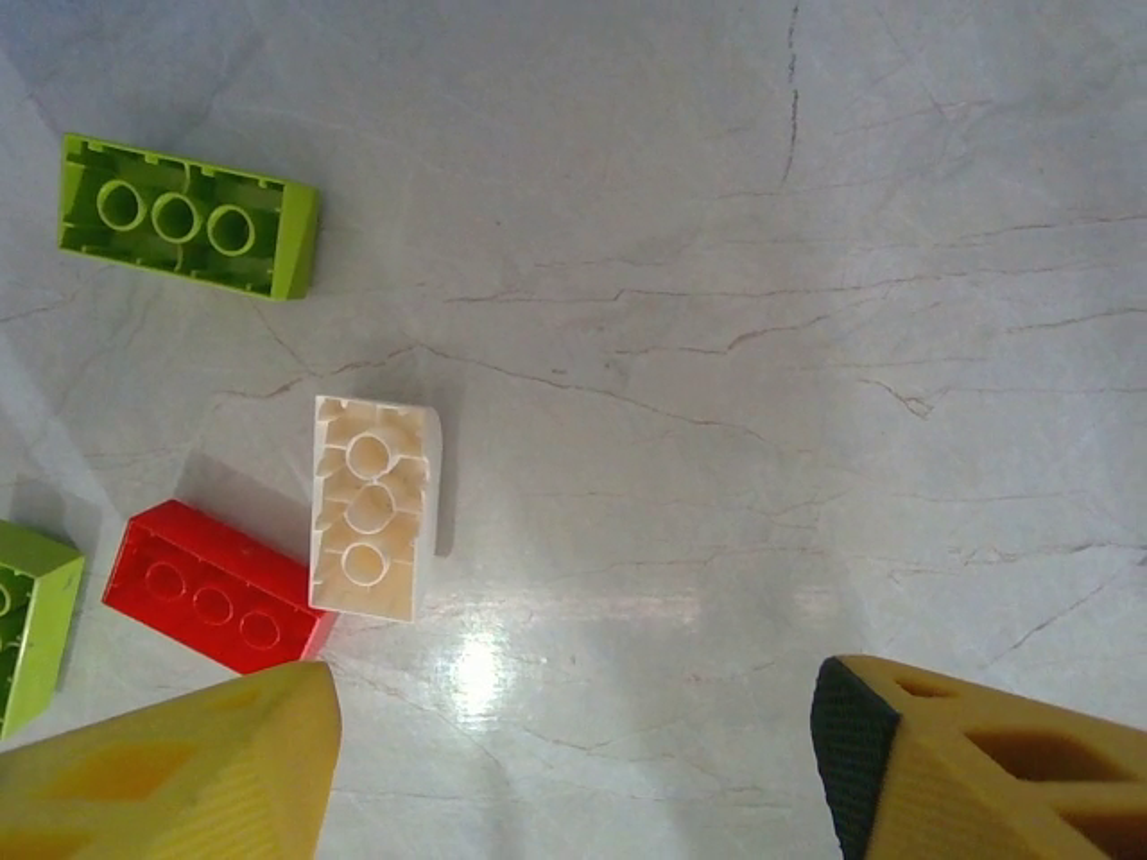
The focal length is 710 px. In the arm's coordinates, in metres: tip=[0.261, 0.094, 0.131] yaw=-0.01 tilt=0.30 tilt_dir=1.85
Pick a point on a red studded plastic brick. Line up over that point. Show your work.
Red studded plastic brick: at (192, 577)
Where the gripper would land: (610, 481)
Error right in the image ~ -0.125 m
Error up in the image ~ -0.026 m
Image right, in the arm's axes = (cos(yaw), sin(yaw)) = (cos(-0.01), sin(-0.01)) = (1.000, -0.010)
Image up, in the arm's axes = (-sin(yaw), cos(yaw)) = (0.010, 1.000)
Move = error right * image right + error up * image up = -0.125 * (1.000, -0.010) + (-0.026) * (0.010, 1.000) = (-0.125, -0.025) m
New position = tip + move = (0.261, 0.094) + (-0.125, -0.025) = (0.136, 0.069) m
Distance to move = sqrt((-0.125)**2 + (-0.025)**2) = 0.127 m
Lined up to begin with (within 0.02 m)? 0.127 >= 0.02, so no
